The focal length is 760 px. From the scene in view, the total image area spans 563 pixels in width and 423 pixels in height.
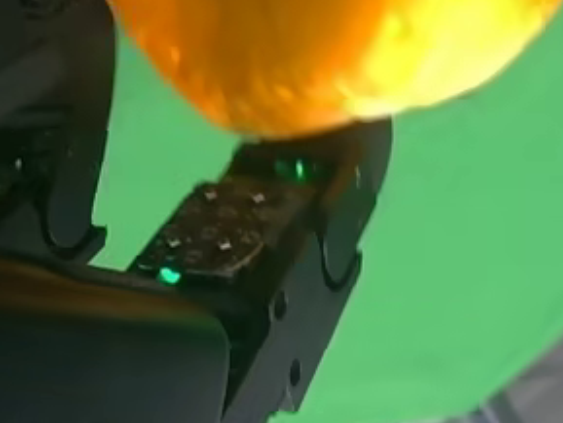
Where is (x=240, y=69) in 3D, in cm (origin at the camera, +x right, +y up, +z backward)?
(-0.6, 2.2, -11.3)

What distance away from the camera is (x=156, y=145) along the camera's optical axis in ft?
0.815

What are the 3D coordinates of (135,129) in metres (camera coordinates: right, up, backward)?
(-0.047, 0.026, -0.240)

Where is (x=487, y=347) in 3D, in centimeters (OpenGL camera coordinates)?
(12.5, -8.2, -47.6)

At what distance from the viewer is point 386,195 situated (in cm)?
31.7

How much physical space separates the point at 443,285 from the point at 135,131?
210mm

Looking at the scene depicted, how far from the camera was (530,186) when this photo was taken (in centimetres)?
35.4

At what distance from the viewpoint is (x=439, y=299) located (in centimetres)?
40.3

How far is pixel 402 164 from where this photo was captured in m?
0.305

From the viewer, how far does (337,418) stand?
47.7 cm

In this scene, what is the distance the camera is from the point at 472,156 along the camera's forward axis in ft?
1.044

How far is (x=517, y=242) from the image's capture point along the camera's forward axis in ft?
1.273

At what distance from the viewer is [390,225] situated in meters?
0.335
